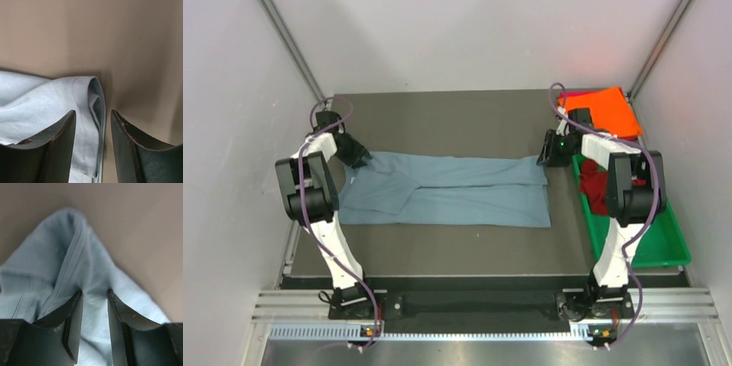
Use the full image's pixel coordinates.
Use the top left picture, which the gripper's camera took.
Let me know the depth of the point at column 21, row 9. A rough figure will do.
16 centimeters, roughly.
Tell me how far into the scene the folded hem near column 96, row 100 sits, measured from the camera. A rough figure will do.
15 centimeters.
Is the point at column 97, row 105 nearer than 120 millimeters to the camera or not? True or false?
false
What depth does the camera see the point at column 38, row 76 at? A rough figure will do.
It's roughly 18 centimeters from the lens.
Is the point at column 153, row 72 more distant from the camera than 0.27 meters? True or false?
false
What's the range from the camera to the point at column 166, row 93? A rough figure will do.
It's about 13 centimeters away.
